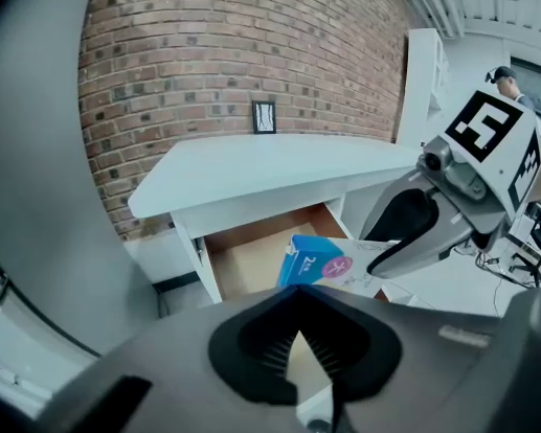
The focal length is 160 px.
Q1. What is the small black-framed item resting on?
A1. It's on top of the white desk, near the wall.

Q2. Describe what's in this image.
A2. A wide-angle wrist view shows grippers, one with black-and-white markers holding a blue and white box, near a white desk with an open drawer against a brick wall.

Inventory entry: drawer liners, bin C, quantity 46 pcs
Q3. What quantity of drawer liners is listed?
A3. The entry lists 46 pcs of drawer liners.

Q4. What distance separates point (369, 153) from the camera?
A4. 369 millimetres.

Q5. Depth comparison between point (201, 206) and point (185, 180): which is farther?
A5. Point (201, 206).

Q6. Let me know whether the point at (315, 257) is farther from the camera than 70 millimetres.
A6. Yes.

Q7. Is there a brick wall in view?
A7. Yes, there's a brick wall in the background.

